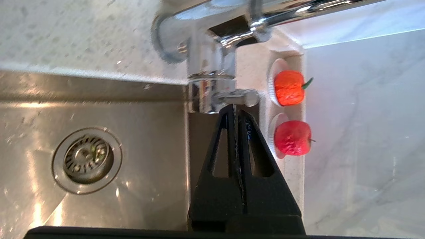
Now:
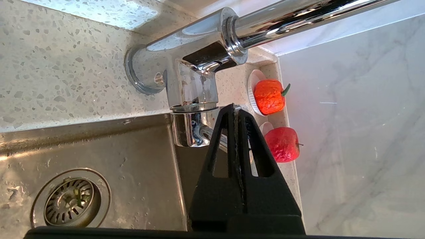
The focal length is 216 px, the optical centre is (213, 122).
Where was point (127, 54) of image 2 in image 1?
[155, 20]
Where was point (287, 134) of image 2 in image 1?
[301, 128]
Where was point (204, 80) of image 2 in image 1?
[225, 53]
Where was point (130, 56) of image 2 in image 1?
[158, 23]
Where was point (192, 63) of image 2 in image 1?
[216, 34]
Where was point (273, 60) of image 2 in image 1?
[299, 51]
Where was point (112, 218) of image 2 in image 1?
[122, 179]
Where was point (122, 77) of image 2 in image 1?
[148, 41]
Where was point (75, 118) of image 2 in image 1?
[101, 71]
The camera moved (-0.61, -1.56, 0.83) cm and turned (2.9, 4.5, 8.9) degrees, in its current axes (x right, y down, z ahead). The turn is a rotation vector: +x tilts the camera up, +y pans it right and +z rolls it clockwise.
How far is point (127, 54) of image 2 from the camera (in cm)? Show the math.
Match in image 1: (155, 20)
Lens distortion: small
Without the rotation = (155, 20) rotated by (-2.9, -4.5, -8.9) degrees = (123, 42)
Parallax in y = 42 - 54 = -12 px
Pixels from centre = 42 - 122 = -80 px
Depth = (focal length · move down - pixels from centre · move ahead) / parallax = (216 · (-1.56) - (-80) · 0.83) / (-12) = (-336.96 - (-66.4)) / (-12) = -270.56 / (-12) = 22.5 cm
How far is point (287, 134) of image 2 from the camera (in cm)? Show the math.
Match in image 1: (301, 128)
Lens distortion: small
Without the rotation = (301, 128) rotated by (-2.9, -4.5, -8.9) degrees = (283, 127)
Parallax in y = 127 - 134 = -7 px, too small to triangulate
Estimated depth ≈ 45.2 cm
